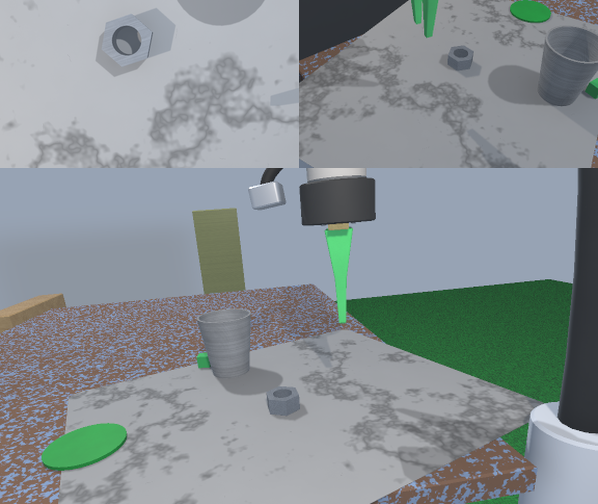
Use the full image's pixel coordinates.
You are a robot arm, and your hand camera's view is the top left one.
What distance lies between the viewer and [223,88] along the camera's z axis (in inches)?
9.54

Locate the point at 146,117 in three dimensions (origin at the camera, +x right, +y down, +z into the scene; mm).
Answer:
(-3, 31, 251)

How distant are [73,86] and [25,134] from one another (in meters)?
0.066

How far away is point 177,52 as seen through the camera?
23.9 centimetres

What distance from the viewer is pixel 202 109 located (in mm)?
247

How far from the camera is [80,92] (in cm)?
25.0

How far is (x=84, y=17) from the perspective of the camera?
0.239m

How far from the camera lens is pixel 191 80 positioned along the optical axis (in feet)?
0.797

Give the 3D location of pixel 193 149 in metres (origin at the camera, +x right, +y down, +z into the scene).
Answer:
(0.042, 0.063, 0.253)

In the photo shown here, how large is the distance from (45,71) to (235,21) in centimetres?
17.8

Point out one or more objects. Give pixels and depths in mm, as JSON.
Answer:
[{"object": "nut", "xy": [112, 43], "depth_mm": 221}]

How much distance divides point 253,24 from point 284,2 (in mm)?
31

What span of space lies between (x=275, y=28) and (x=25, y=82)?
0.760 feet

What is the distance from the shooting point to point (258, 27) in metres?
0.232

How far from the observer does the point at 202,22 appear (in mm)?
234
